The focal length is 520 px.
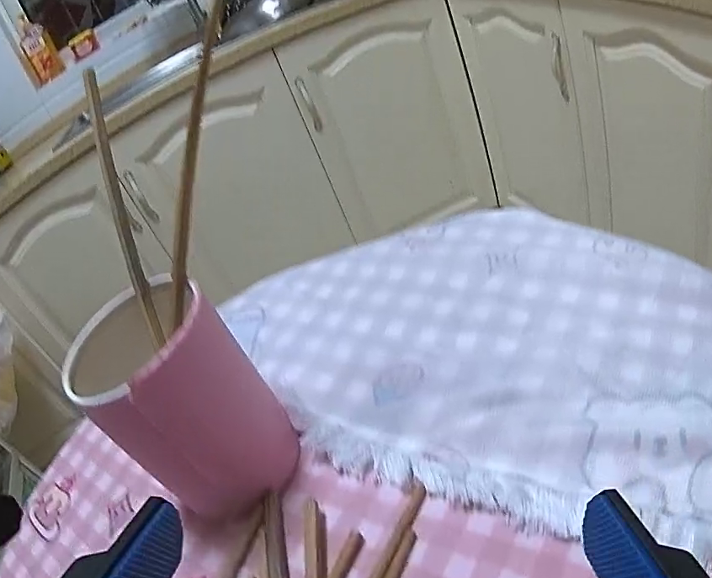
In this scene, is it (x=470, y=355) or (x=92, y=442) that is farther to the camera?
(x=92, y=442)

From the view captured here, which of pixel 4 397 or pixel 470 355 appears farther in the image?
pixel 4 397

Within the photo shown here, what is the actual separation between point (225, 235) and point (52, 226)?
42.0 centimetres

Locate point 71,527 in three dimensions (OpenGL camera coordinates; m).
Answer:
(-0.197, -0.154, -0.287)

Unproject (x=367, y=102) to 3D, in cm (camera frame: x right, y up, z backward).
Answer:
(2.3, 44.6, -118.3)

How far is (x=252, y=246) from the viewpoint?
49.95 inches

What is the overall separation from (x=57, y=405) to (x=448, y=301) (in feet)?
4.324

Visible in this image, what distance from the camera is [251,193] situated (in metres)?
1.196

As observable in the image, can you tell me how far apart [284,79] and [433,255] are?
2.888 feet

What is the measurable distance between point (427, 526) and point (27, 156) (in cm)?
153.0

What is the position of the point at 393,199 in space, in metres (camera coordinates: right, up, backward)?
(0.096, 0.234, -1.348)

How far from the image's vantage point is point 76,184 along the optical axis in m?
1.022

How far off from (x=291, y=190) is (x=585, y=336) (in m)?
1.042

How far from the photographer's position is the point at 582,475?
0.203 meters

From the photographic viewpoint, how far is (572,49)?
815 millimetres

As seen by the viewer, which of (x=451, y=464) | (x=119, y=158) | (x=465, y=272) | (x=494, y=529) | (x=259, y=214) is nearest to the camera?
(x=494, y=529)

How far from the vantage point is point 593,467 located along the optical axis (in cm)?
20.4

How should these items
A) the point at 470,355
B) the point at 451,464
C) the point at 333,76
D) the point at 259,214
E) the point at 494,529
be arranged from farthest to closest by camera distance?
the point at 259,214, the point at 333,76, the point at 470,355, the point at 451,464, the point at 494,529

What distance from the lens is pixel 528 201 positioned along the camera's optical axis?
1.310m

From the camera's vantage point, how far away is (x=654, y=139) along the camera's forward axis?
29.26 inches

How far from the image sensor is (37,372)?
46.37 inches

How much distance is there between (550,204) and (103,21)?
1463 mm

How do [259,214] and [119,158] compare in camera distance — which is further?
[259,214]
